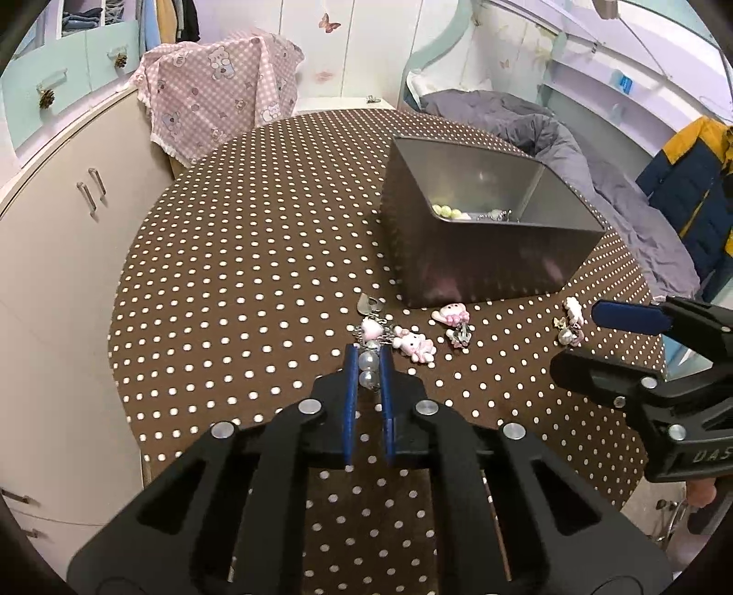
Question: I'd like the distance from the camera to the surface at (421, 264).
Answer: About 5.6 inches

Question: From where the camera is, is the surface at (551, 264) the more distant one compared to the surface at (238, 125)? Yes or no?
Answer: No

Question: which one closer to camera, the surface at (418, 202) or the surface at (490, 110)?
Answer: The surface at (418, 202)

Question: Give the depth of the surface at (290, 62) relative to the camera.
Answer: About 40.3 inches

